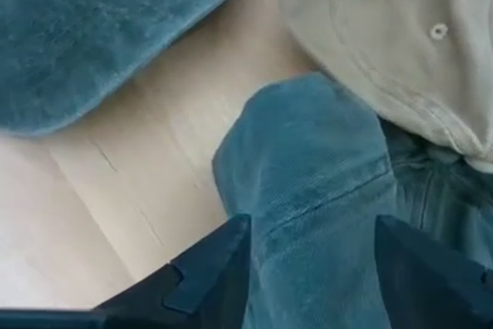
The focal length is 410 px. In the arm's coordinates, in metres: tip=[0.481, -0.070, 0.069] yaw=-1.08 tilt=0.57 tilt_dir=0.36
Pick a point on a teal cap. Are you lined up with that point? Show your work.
Teal cap: at (308, 192)
Spot straight below the gripper: (300, 231)
Gap right in the picture ≈ 0.002 m
Gap up in the picture ≈ 0.012 m
Picture right, in the arm's axes = (cos(yaw), sin(yaw)) = (cos(-1.08), sin(-1.08)) = (0.471, -0.882)
Picture up, in the arm's axes = (-sin(yaw), cos(yaw)) = (0.882, 0.471)
Move = gap right × picture right + gap up × picture up = 0.002 × (0.471, -0.882) + 0.012 × (0.882, 0.471) = (0.012, 0.004) m
Target = tip + move = (0.481, -0.070) + (0.012, 0.004) = (0.493, -0.066) m
Length of the move = √(0.012² + 0.004²) = 0.013 m
Lined up (within 0.02 m)? 0.013 < 0.02, so yes
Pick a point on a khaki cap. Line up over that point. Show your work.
Khaki cap: at (469, 40)
Spot straight below the gripper: (300, 231)
Gap right in the picture ≈ 0.084 m
Gap up in the picture ≈ 0.087 m
Picture right, in the arm's axes = (cos(yaw), sin(yaw)) = (cos(-1.08), sin(-1.08)) = (0.471, -0.882)
Picture up, in the arm's axes = (-sin(yaw), cos(yaw)) = (0.882, 0.471)
Move = gap right × picture right + gap up × picture up = 0.084 × (0.471, -0.882) + 0.087 × (0.882, 0.471) = (0.116, -0.033) m
Target = tip + move = (0.481, -0.070) + (0.116, -0.033) = (0.597, -0.103) m
Length of the move = √(0.116² + (-0.033)²) = 0.121 m
Already lined up (within 0.02 m)? 0.121 ≥ 0.02, so no
